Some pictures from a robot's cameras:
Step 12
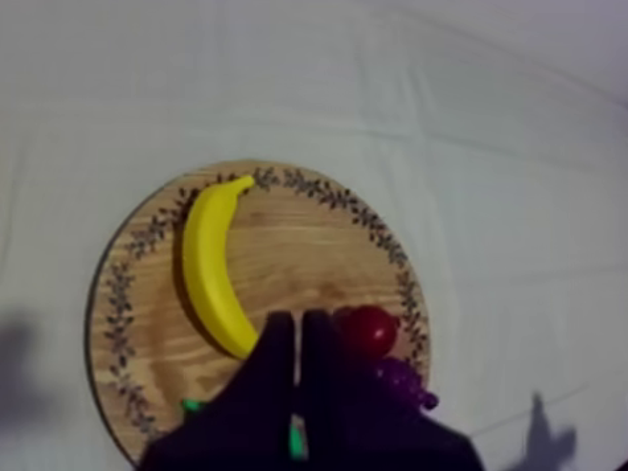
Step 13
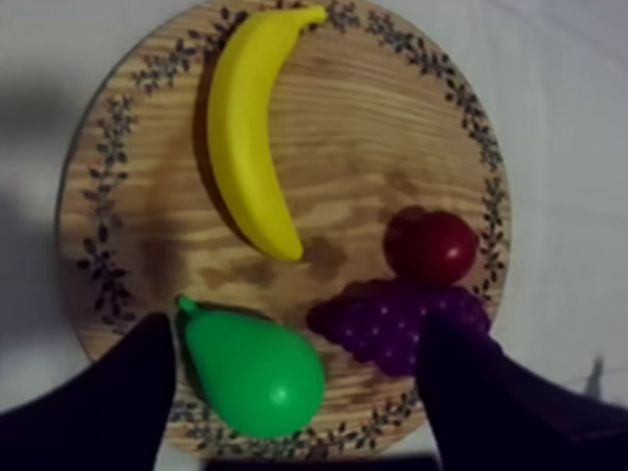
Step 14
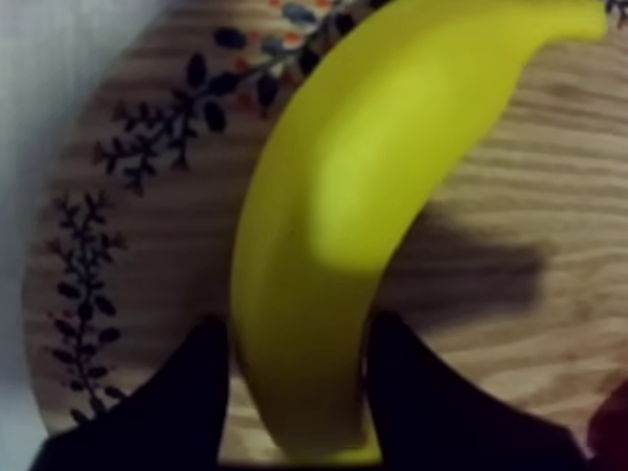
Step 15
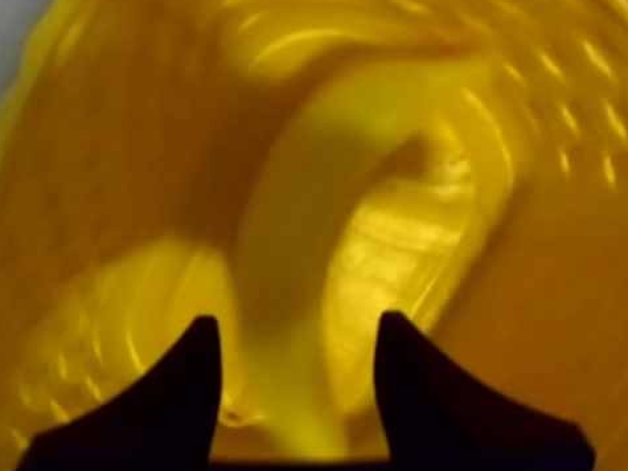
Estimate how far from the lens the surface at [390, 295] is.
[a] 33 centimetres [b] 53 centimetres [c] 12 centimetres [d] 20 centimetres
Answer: [d] 20 centimetres
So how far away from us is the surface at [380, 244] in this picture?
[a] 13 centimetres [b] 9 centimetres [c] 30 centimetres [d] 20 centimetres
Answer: [d] 20 centimetres
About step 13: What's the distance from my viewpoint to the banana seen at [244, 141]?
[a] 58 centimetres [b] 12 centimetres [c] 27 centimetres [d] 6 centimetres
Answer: [c] 27 centimetres
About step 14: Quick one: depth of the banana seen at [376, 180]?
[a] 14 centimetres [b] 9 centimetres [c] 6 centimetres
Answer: [b] 9 centimetres
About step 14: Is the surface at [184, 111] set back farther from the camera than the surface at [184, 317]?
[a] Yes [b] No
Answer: [b] No
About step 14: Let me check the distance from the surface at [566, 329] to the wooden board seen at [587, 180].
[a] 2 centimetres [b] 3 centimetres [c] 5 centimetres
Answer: [c] 5 centimetres
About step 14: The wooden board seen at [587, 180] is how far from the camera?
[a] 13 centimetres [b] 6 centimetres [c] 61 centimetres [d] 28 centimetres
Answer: [a] 13 centimetres
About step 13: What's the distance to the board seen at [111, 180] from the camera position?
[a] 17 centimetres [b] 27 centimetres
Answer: [b] 27 centimetres
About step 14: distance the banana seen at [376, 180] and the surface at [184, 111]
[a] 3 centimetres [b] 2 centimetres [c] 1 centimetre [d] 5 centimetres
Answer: [d] 5 centimetres
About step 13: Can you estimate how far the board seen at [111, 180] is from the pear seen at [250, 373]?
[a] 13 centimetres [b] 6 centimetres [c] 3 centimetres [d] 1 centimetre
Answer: [a] 13 centimetres
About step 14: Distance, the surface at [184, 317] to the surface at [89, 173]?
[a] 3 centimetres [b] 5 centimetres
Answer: [b] 5 centimetres
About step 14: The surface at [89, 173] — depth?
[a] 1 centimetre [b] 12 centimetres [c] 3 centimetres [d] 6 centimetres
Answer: [b] 12 centimetres
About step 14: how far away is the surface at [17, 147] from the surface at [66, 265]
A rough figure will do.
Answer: 4 centimetres
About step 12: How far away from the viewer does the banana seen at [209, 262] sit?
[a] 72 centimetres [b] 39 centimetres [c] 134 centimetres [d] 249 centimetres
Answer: [b] 39 centimetres
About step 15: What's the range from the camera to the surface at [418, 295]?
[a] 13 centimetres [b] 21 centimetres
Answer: [b] 21 centimetres
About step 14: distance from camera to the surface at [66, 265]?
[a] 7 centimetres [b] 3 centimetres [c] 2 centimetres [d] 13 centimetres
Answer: [d] 13 centimetres
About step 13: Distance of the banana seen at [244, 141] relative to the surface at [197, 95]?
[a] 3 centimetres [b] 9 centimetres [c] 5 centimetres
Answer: [c] 5 centimetres
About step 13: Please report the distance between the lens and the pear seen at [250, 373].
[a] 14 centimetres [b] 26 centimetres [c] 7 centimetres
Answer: [b] 26 centimetres
